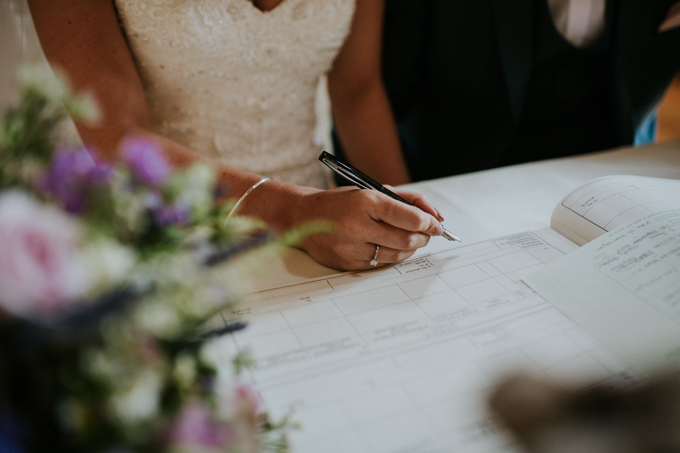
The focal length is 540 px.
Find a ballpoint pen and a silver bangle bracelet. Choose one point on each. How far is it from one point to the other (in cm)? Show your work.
Ballpoint pen: pixel (366, 182), depth ≈ 43.3 cm
Silver bangle bracelet: pixel (244, 196), depth ≈ 43.7 cm
Gap in the image plane ≈ 10.0 cm
Depth gap = 43.7 − 43.3 = 0.4 cm
Total distance = √(gap in the image plane² + depth gap²) = √(10.0² + 0.4²) = 10.0 cm
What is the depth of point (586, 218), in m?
0.441
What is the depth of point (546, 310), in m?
0.361
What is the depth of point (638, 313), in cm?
34.8
